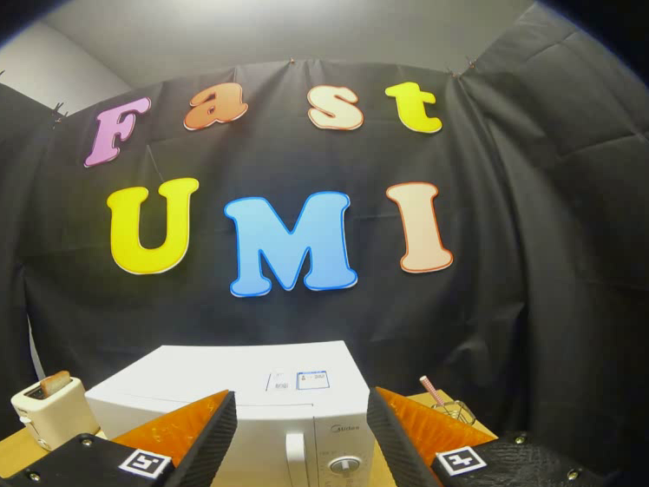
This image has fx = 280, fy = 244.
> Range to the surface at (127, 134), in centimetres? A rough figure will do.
76
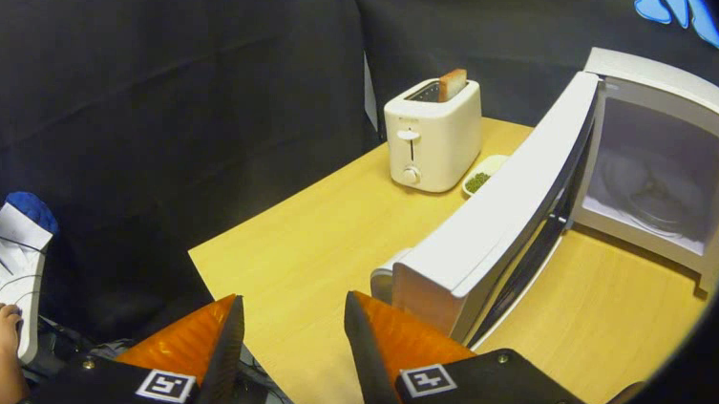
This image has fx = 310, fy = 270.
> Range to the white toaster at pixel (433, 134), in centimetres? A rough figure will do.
45
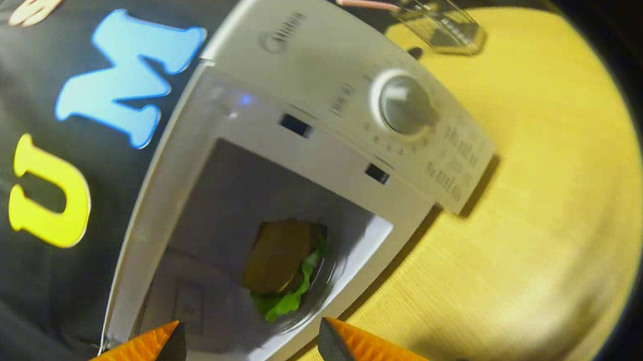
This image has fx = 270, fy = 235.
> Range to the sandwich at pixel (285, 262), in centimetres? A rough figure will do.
26
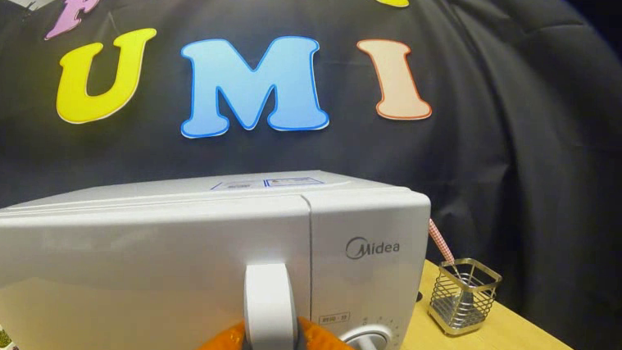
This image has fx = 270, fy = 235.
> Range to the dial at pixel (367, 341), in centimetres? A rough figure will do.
13
